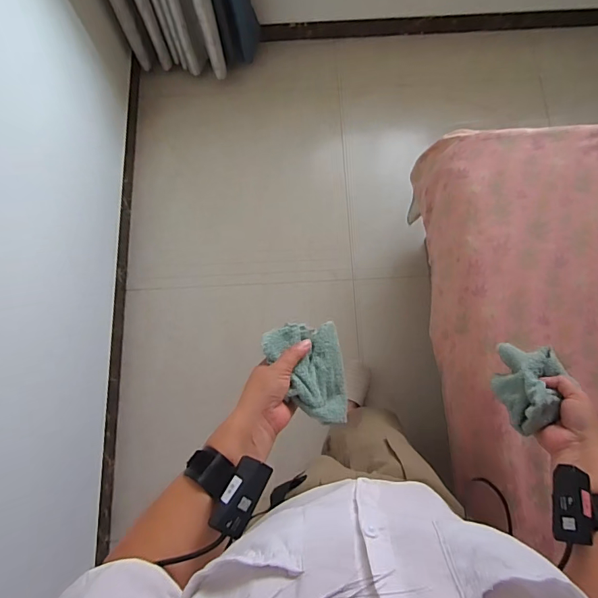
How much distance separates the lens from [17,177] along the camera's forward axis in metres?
1.099

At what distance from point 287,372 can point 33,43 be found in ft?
3.908

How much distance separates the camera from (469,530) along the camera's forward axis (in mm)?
327

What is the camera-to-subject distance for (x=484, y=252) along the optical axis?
39.11 inches

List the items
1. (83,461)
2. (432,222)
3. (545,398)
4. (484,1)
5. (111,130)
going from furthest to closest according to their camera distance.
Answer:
(484,1)
(111,130)
(83,461)
(432,222)
(545,398)

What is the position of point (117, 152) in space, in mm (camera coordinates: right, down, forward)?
(-659, -534, 1599)

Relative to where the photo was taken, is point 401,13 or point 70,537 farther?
point 401,13

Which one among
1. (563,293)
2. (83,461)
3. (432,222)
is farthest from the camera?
(83,461)

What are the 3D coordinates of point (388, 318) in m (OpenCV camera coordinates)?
(0.313, 0.067, 1.497)

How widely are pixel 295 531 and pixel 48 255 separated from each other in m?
1.164

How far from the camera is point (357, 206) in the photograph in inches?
66.69

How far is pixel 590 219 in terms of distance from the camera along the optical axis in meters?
1.004

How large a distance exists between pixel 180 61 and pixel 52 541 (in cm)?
178.0

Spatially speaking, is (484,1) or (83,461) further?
(484,1)

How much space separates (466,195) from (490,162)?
106 millimetres

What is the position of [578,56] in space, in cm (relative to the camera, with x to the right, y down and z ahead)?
(118.5, -102.7, 182.3)

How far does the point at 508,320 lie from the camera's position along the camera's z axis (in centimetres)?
93.2

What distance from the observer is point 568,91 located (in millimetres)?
1829

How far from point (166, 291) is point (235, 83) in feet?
3.197

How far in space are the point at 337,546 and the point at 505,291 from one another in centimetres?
80.0

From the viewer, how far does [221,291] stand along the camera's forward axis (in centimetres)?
164.6

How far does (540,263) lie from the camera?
0.957 m

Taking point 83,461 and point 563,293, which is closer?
point 563,293
